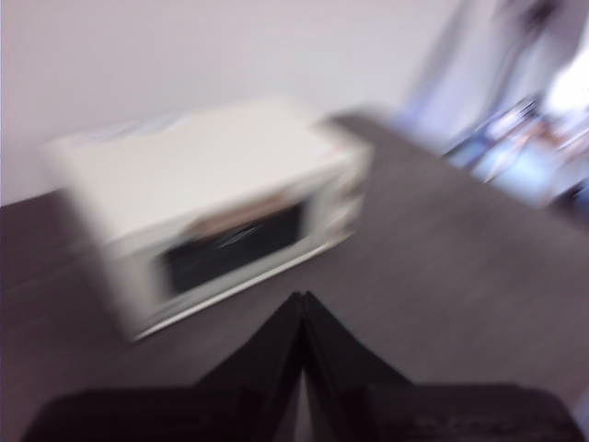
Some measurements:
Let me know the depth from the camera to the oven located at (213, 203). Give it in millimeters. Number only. 475
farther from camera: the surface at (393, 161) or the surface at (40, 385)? surface at (393, 161)
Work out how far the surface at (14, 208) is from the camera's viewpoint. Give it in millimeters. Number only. 707
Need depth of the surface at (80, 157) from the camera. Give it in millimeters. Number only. 512
